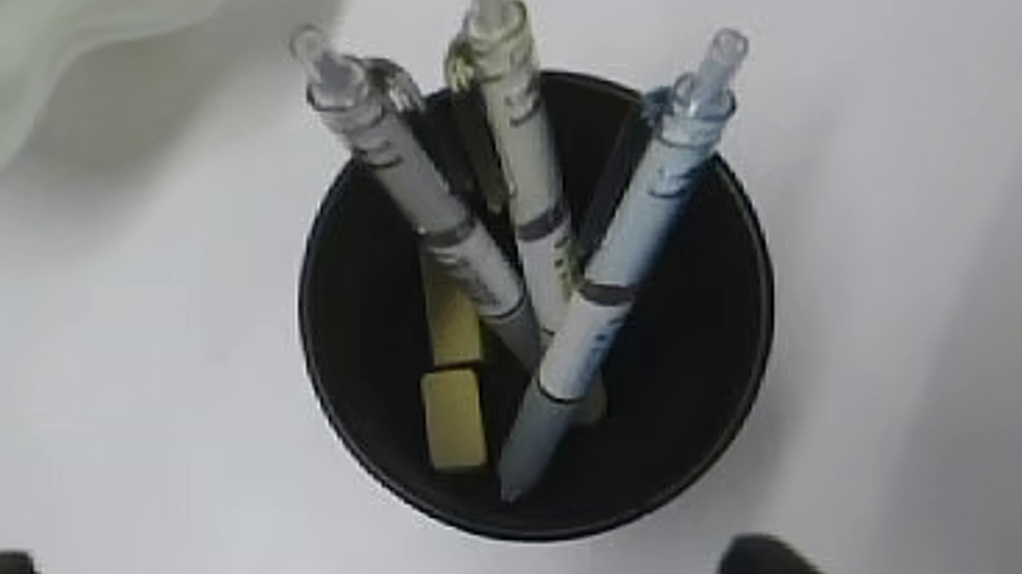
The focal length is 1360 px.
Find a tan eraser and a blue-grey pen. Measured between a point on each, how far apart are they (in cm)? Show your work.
Tan eraser: at (449, 391), depth ≈ 30.3 cm
Blue-grey pen: at (703, 104), depth ≈ 21.8 cm
Difference in the image plane ≈ 6.0 cm
Depth difference = 30.3 - 21.8 = 8.5 cm
Straight-line distance = sqrt(difference in the image plane^2 + depth difference^2) = sqrt(6.0^2 + 8.5^2) = 10.4 cm
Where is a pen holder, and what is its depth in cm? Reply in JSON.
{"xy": [689, 355], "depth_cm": 27.9}
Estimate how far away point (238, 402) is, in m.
0.341
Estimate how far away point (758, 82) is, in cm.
33.1
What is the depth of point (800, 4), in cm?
33.1
